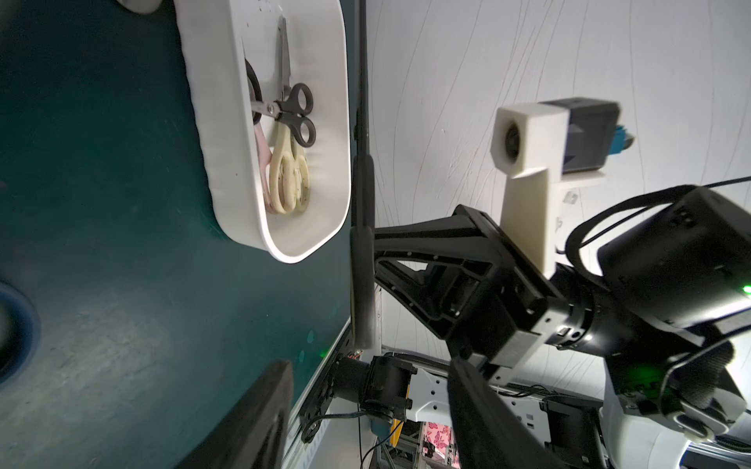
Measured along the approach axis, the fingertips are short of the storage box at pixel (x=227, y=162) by one hundred twenty-eight millimetres.
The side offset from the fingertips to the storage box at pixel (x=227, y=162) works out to one hundred five millimetres left.
